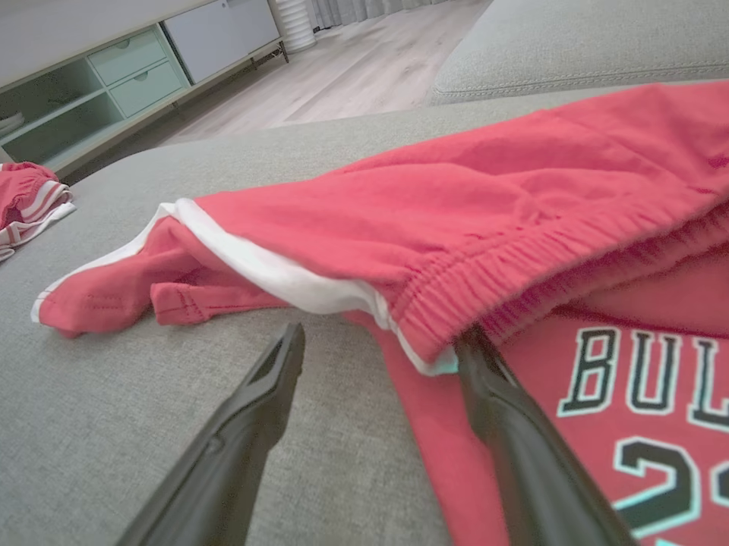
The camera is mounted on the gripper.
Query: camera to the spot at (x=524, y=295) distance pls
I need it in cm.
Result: Roughly 10 cm.
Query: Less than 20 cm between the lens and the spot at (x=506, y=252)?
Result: Yep.
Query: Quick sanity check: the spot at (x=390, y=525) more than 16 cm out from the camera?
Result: Nope.
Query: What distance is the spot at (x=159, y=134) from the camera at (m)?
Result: Roughly 2.23 m.
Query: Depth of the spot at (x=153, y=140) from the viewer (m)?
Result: Roughly 2.15 m.
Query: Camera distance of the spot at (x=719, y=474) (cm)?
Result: Roughly 7 cm.
